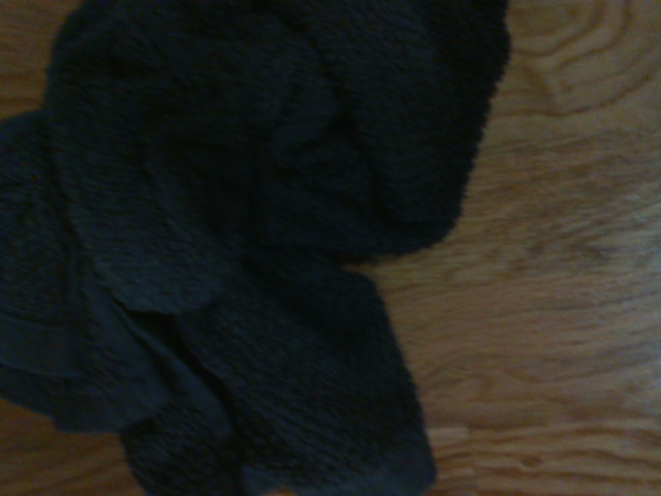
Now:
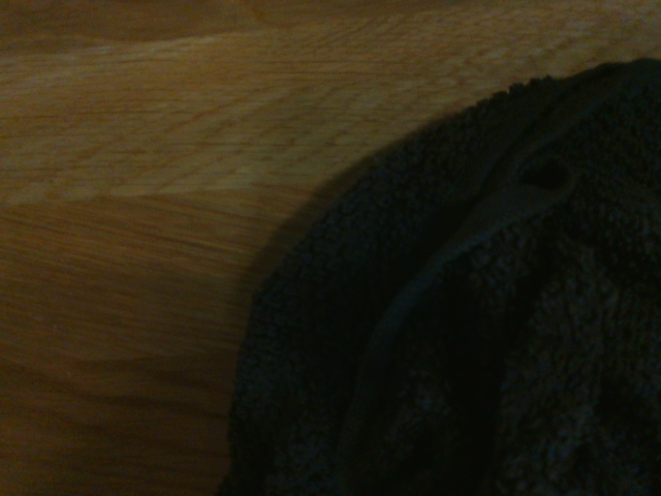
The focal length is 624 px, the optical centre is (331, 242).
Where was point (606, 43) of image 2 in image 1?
out of view
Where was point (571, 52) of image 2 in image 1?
out of view
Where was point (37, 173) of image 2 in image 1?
out of view
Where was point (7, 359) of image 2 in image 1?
out of view
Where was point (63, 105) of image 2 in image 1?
out of view
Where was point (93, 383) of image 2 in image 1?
out of view
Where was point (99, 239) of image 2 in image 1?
out of view
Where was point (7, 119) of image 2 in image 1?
out of view
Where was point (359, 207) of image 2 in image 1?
out of view
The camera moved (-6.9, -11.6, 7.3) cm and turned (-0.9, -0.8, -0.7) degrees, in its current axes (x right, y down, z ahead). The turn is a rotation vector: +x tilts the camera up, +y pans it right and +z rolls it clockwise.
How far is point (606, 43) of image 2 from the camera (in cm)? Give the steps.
Same point in image 1: out of view, so can't triangulate
Depth by eye ≈ 19.0 cm
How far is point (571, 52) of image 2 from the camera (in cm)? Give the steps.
Same point in image 1: out of view, so can't triangulate
Depth by eye ≈ 19.1 cm
